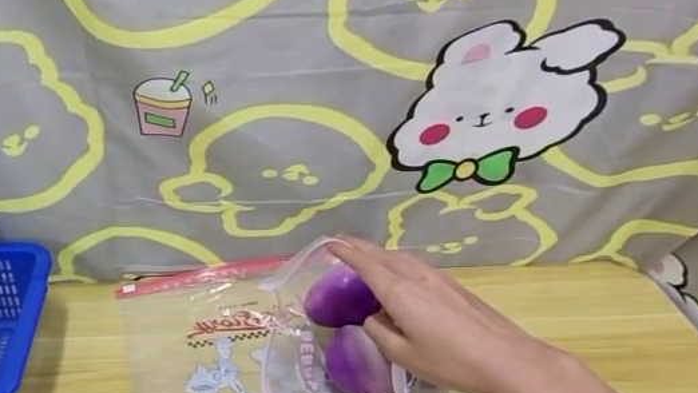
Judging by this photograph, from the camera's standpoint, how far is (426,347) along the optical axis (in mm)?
412

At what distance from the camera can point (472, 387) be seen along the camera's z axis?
1.321 feet

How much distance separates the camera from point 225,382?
23.23 inches

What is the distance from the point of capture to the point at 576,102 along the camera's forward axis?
0.682 meters

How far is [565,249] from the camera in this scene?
800mm

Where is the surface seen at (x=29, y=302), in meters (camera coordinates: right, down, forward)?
(-0.287, 0.105, 0.514)

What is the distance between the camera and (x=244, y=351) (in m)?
0.630

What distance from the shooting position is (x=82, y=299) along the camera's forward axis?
656mm

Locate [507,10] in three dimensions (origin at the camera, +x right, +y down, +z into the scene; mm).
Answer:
(127, -173, 611)

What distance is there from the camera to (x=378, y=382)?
557 millimetres

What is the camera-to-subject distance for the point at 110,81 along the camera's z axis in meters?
0.549

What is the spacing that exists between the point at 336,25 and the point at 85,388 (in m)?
0.441

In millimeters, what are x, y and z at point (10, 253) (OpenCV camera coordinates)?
(-341, 61, 576)
